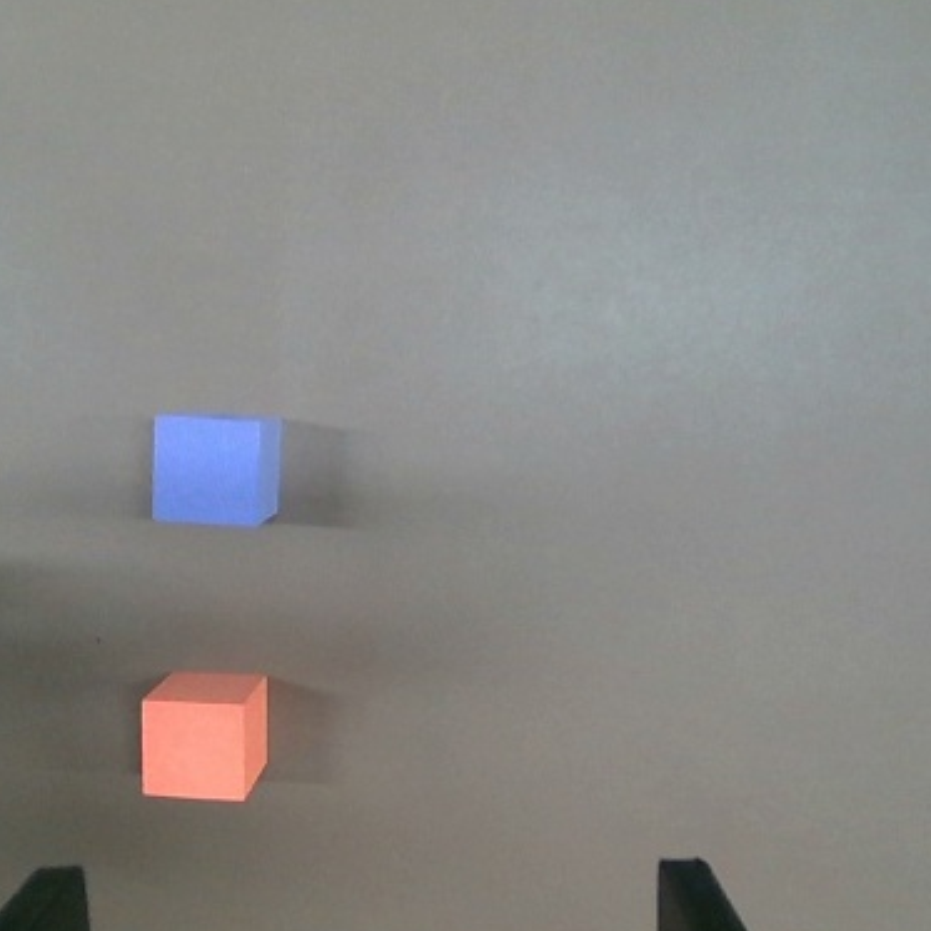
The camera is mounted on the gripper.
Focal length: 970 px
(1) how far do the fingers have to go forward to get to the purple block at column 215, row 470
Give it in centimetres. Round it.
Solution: 39
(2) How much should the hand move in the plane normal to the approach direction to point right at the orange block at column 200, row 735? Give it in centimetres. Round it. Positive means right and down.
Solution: [-13, 11]
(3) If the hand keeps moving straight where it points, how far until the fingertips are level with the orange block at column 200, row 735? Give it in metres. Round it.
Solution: 0.40
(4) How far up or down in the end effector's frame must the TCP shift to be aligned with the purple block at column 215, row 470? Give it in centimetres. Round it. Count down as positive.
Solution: -5
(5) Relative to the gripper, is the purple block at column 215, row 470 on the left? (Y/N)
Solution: Y
